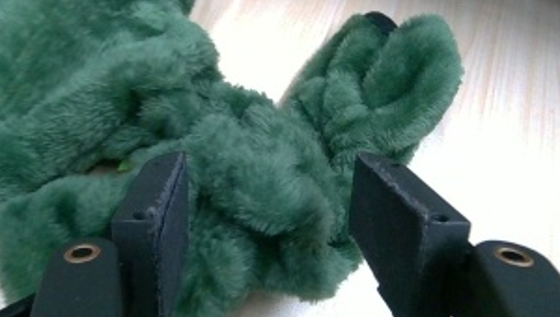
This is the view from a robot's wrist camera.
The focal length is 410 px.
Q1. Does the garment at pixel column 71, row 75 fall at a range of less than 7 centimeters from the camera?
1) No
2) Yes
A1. 1

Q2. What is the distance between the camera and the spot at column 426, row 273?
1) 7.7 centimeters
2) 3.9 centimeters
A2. 1

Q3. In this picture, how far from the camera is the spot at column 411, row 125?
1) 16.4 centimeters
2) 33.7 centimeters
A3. 1

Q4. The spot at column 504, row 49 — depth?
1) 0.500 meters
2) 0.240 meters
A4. 2

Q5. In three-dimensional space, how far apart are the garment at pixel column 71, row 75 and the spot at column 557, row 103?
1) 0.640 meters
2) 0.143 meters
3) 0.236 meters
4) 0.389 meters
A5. 3

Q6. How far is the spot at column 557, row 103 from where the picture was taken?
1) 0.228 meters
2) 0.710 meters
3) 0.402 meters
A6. 1

